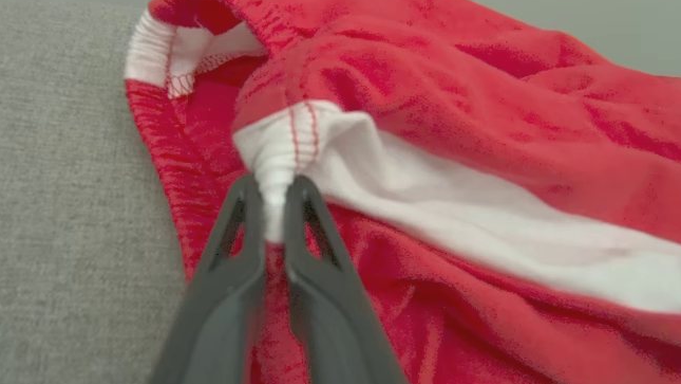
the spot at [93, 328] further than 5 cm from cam yes
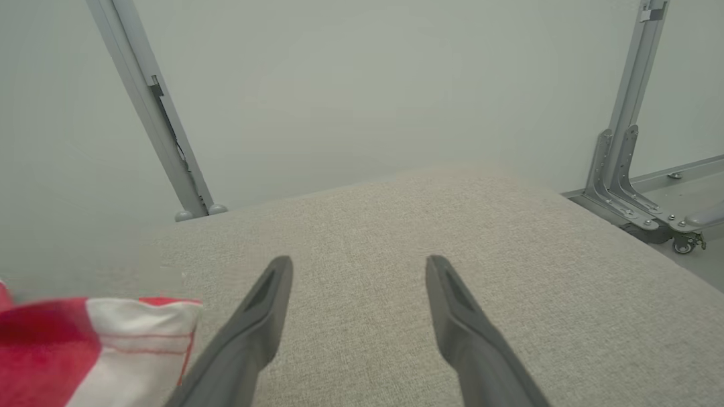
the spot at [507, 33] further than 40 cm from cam yes
